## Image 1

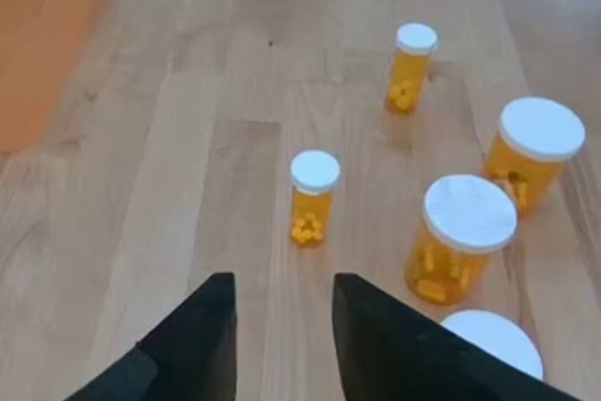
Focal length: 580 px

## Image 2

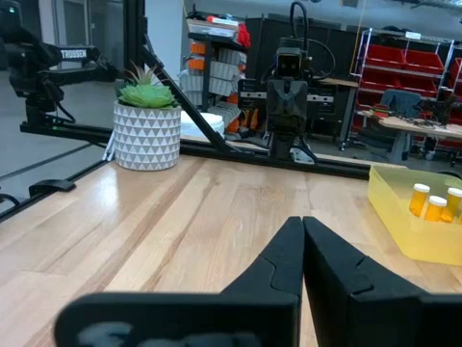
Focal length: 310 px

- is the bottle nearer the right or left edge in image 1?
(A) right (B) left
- A
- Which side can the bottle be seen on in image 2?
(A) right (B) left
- A
